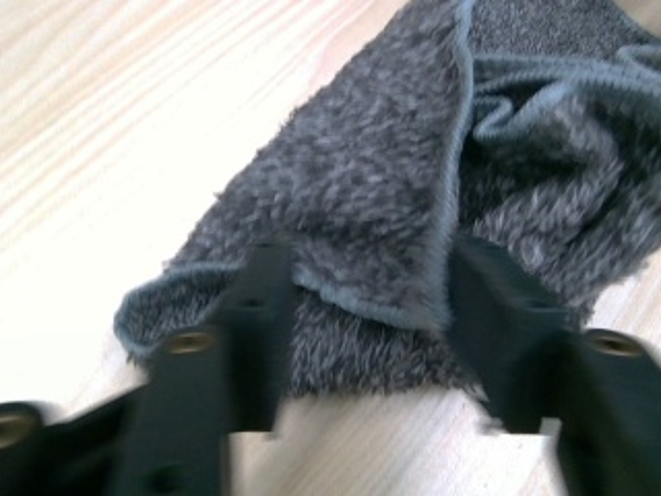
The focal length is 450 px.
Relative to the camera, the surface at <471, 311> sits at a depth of 87 mm.
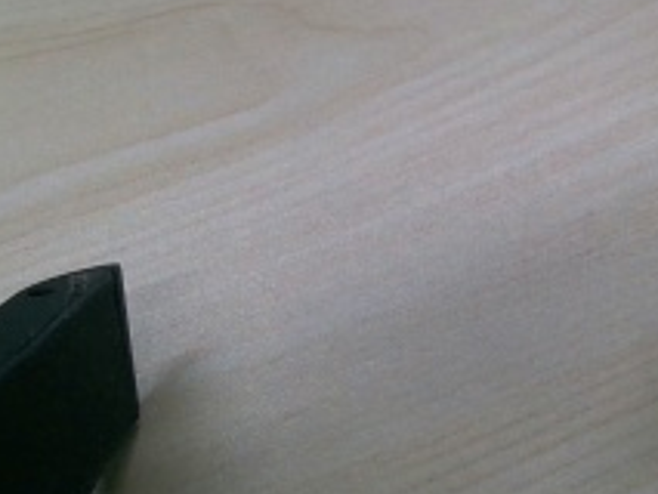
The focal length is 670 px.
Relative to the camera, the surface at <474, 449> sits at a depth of 92 mm.
